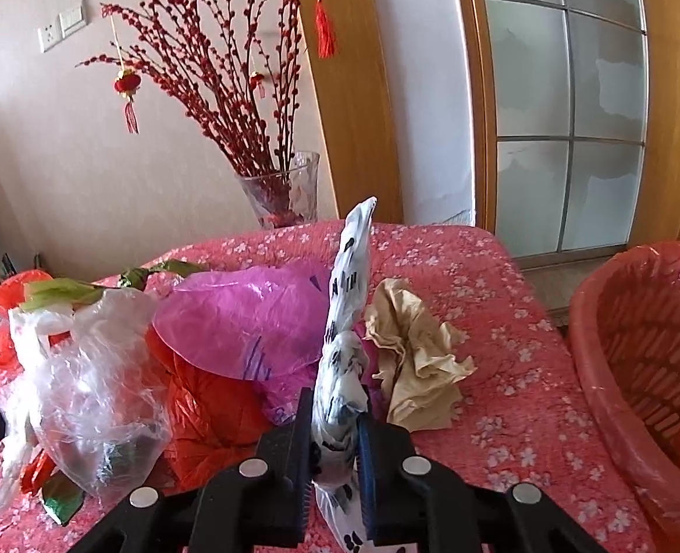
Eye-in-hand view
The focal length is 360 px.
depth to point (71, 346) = 16.4 centimeters
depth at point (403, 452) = 8.0 centimeters
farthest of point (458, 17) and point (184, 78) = Point (458, 17)
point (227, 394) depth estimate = 16.4 centimeters
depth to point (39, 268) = 88.3 centimeters
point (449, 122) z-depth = 77.8 centimeters
